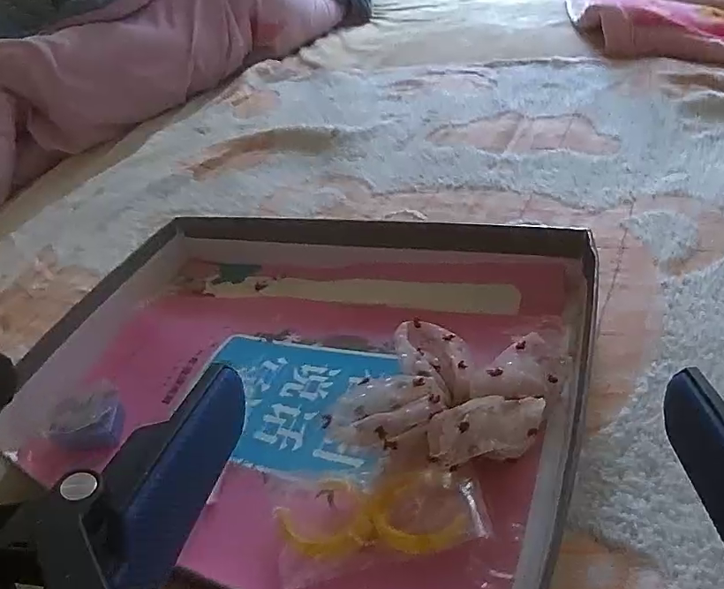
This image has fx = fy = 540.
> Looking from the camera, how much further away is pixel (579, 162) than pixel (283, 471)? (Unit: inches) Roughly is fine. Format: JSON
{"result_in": 7}
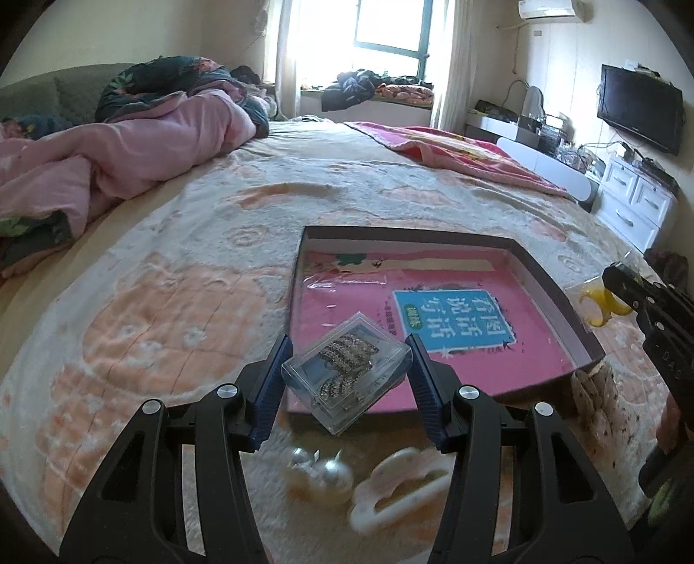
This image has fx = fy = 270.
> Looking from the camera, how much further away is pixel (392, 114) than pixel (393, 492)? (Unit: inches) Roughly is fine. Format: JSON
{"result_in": 90}
